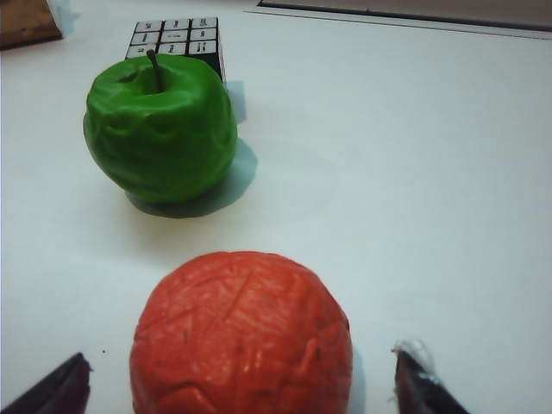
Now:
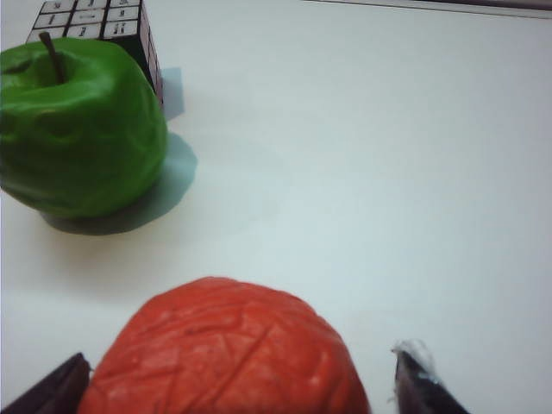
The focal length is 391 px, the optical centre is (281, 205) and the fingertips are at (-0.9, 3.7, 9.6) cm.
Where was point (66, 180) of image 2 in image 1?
[161, 169]
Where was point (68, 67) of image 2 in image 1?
[166, 79]
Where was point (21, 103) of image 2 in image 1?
[134, 106]
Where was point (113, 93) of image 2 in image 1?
[204, 101]
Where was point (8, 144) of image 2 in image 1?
[121, 137]
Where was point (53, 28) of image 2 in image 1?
[146, 44]
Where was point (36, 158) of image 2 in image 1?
[141, 150]
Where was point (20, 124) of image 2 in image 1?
[132, 122]
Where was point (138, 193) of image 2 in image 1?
[212, 185]
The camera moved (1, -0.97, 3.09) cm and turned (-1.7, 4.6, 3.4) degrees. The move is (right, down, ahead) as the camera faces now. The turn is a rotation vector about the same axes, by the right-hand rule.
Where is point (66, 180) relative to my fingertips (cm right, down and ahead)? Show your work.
Same point in image 1: (161, 169)
Lens distortion: small
Without the rotation = (161, 169) rotated by (1.7, -4.6, -3.4) degrees = (123, 164)
Parallax in x = 123 - 66 = 57 px
Pixels from centre = 123 - 281 = -158 px
Depth = (focal length · move right - pixels from centre · move ahead) / parallax = (391 · 1 - (-158) · 3.09) / 57 = (391 - (-488.22)) / 57 = 879.22 / 57 = 15.4 cm
Right of the camera = (x - centre x) · depth / focal length = (66 - 281) · 15.4 / 391 = -8.5 cm
Down from the camera = (y - centre y) · depth / focal length = (180 - 205) · 15.4 / 391 = -1.0 cm
From the fingertips = (right, down, depth) - fingertips = (-8.5, -1.0, 15.4) - (-0.9, 3.7, 9.6) = (-7.6, -4.7, 5.8) cm
Between the fingers? no
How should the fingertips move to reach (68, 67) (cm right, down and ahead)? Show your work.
Same point in image 1: (166, 79)
Lens distortion: small
Without the rotation = (166, 79) rotated by (1.7, -4.6, -3.4) degrees = (122, 71)
Parallax in x = 122 - 68 = 54 px
Pixels from centre = 122 - 281 = -159 px
Depth = (focal length · move right - pixels from centre · move ahead) / parallax = (391 · 1 - (-159) · 3.09) / 54 = (391 - (-491.31)) / 54 = 882.31 / 54 = 16.3 cm
Right of the camera = (x - centre x) · depth / focal length = (68 - 281) · 16.3 / 391 = -8.9 cm
Down from the camera = (y - centre y) · depth / focal length = (67 - 205) · 16.3 / 391 = -5.8 cm
From the fingertips = (right, down, depth) - fingertips = (-8.9, -5.8, 16.3) - (-0.9, 3.7, 9.6) = (-8.0, -9.5, 6.7) cm
Between the fingers? no
